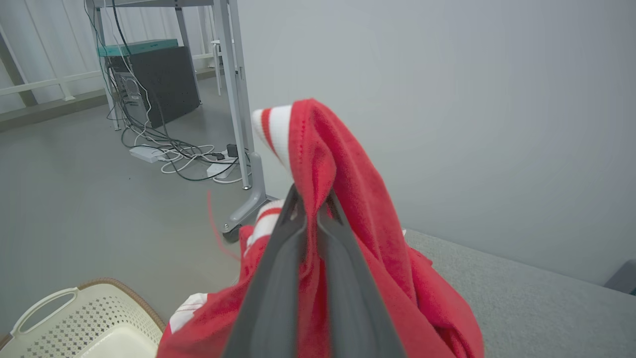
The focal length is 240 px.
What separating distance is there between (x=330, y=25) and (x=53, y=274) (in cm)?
107.9

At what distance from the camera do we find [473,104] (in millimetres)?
467

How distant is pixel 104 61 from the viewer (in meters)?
1.354

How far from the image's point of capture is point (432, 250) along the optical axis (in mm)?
331

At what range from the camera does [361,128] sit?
603 millimetres

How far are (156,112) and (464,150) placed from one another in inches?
69.47

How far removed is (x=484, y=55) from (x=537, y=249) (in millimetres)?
446

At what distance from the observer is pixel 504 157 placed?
1.585 feet

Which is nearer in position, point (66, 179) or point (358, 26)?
point (358, 26)

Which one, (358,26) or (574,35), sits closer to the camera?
(574,35)

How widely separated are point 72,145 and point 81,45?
3.565 ft

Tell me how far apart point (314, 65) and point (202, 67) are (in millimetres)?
2974

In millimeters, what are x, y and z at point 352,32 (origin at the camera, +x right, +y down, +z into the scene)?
(75, -301, 510)

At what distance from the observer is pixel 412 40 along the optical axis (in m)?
0.467

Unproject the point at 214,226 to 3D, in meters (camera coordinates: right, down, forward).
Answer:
(-0.358, 0.187, 0.858)

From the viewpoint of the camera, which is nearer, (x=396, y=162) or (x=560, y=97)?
(x=560, y=97)

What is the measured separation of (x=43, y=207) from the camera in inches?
38.36

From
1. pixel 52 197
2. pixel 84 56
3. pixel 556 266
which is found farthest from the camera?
pixel 84 56

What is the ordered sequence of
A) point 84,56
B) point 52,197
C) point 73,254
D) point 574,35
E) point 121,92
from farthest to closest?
1. point 84,56
2. point 121,92
3. point 52,197
4. point 73,254
5. point 574,35

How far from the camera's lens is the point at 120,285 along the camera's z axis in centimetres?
50.6

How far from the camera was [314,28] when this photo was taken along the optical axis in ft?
1.777

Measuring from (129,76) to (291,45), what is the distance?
1.363 m

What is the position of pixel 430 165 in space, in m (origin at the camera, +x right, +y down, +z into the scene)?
(0.264, -0.020, 0.563)
